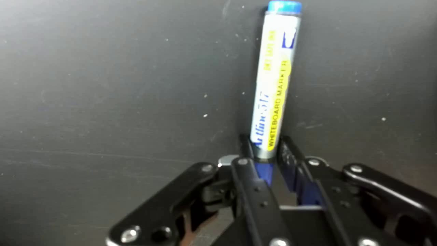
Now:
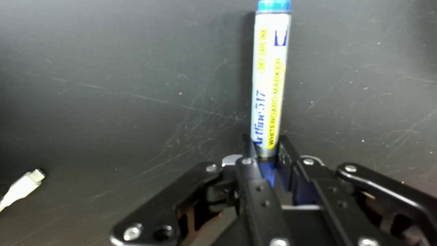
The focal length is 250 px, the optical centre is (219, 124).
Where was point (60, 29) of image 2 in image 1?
[71, 193]
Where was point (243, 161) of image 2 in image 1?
on the gripper
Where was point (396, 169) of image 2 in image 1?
out of view
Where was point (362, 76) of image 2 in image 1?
hidden
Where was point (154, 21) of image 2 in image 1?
[145, 180]
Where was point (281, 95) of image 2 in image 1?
moved
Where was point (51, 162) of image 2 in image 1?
out of view
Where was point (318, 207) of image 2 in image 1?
on the gripper
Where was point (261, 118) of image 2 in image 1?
moved
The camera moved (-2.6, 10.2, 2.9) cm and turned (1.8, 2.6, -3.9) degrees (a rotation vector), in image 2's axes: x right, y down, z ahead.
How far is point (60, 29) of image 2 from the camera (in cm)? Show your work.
In image 1: (71, 193)
Lens distortion: small
With the camera's turn undone = (71, 193) rotated by (-1.8, -2.6, 3.9) degrees = (49, 193)
Shift in y = 193 − 29 = 164 px
Pixels from centre = 193 − 124 = 69 px
Depth = (focal length × move down − pixels from centre × move ahead) ÷ shift = (250 × 10.2 − 69 × 2.9) ÷ 164 = (2550 − 200.1) ÷ 164 = 2349.9 ÷ 164 = 14.3 cm
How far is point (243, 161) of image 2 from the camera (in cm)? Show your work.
In image 1: it moves with the camera, so can't triangulate
Estimated depth ≈ 12.8 cm
